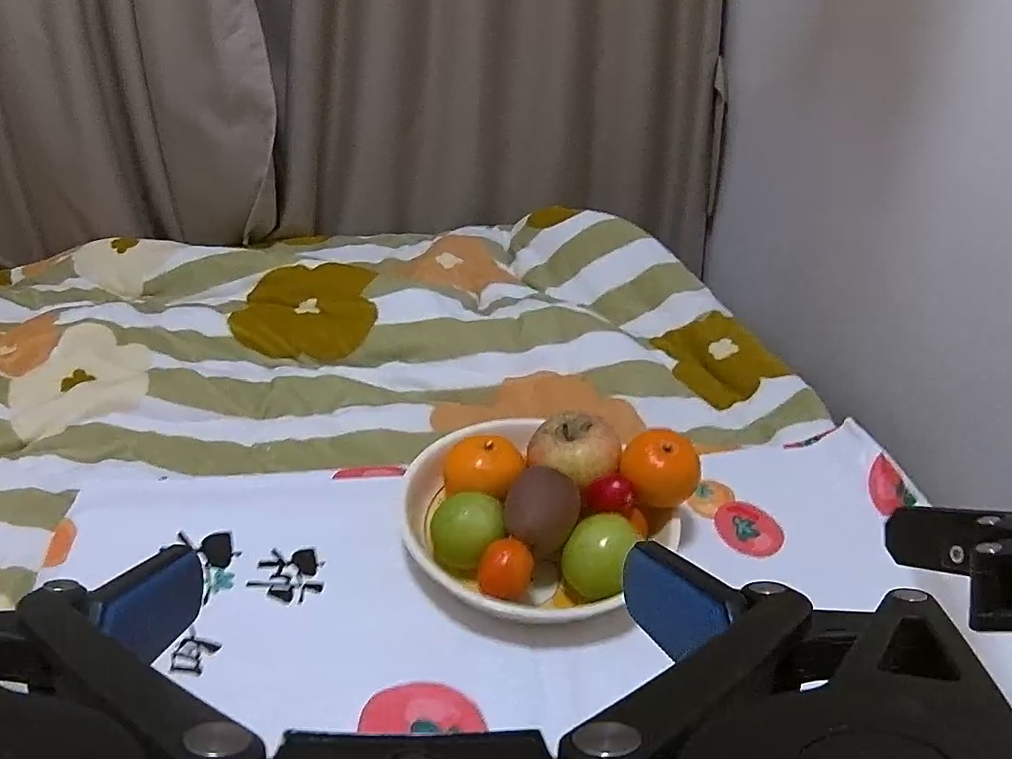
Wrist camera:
- Which is the narrower of the two in the real world, the small tangerine or the brown kiwi?
= small tangerine
- In this wrist-camera shot, is the apple to the right or the left of the cream bowl at (422,554)?
= right
- The apple is fixed in place; which horizontal direction should the cloth at (334,636) be shifted to reach it?
= right
- For a robot that picked up the cloth at (334,636), which way would it carry it to reach the red fruit at (610,492), left or right in the frame?
= right
- Using the apple as the origin, is the small tangerine up or down along the image's vertical axis?
= down
